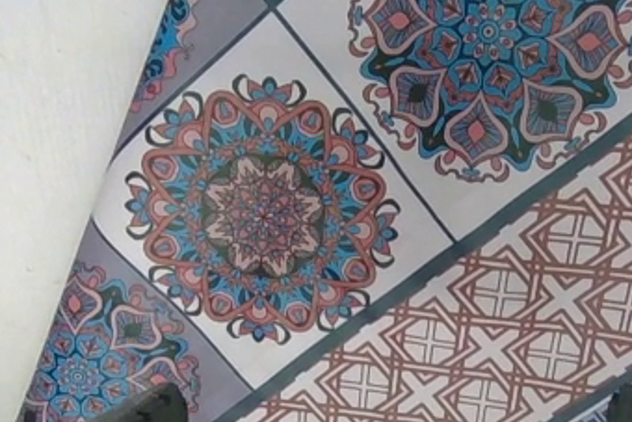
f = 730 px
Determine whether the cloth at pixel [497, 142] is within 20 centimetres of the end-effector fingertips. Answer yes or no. yes
